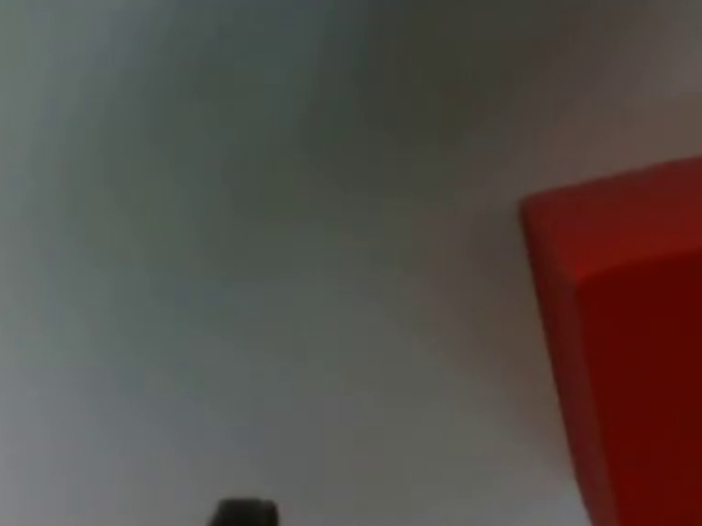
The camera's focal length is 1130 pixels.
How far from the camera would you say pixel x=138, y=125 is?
Roughly 16.7 centimeters.

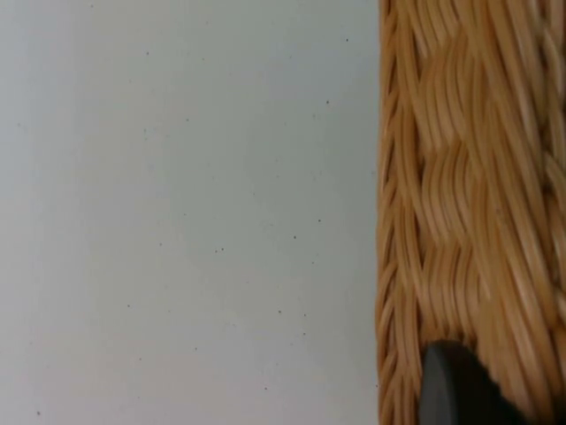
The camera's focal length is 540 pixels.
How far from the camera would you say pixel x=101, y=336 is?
Roughly 19.7 centimeters.

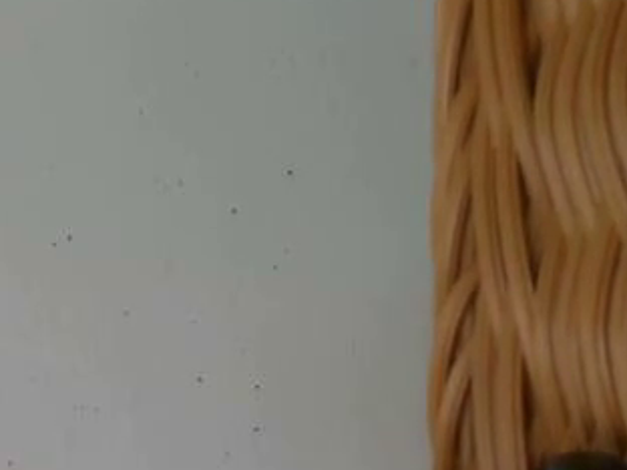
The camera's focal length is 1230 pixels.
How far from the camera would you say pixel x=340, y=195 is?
Roughly 24.0 centimeters.

